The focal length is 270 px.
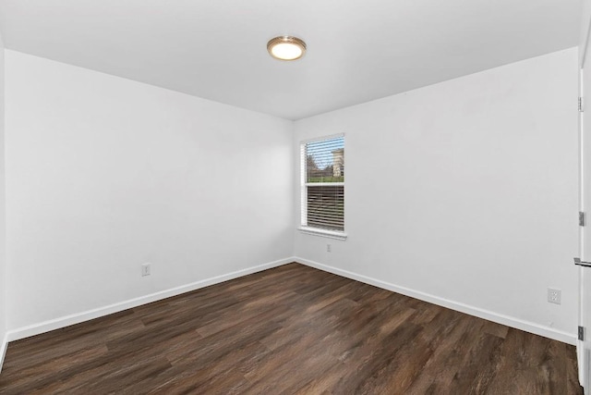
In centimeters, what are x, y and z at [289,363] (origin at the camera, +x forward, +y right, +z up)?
(201, -5, -125)

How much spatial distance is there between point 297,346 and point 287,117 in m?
3.44

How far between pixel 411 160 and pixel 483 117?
0.82 metres

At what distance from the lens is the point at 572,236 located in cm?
224

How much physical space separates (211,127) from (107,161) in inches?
51.3

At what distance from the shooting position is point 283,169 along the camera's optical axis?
453cm

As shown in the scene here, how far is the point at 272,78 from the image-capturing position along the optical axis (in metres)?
2.86

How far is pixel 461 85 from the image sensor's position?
110 inches

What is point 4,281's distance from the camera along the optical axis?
2.20 m

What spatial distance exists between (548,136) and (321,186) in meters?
2.74

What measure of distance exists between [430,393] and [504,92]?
2.66m

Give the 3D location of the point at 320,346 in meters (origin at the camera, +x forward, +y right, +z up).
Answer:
(2.22, 0.21, -1.24)

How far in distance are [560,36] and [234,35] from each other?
8.32 feet

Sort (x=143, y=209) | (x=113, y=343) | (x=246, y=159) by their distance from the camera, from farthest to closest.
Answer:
(x=246, y=159), (x=143, y=209), (x=113, y=343)

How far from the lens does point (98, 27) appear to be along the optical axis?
1.97 m

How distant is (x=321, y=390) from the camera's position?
1.73m

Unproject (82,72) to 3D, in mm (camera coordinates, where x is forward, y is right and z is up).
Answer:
(2605, -2085, 1221)

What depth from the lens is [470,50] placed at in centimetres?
229

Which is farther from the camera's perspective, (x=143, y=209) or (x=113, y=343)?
(x=143, y=209)

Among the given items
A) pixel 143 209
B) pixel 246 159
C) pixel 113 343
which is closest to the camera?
pixel 113 343

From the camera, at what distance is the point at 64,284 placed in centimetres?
254

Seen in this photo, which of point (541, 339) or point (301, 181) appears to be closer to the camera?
point (541, 339)

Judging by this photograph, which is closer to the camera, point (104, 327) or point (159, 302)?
point (104, 327)
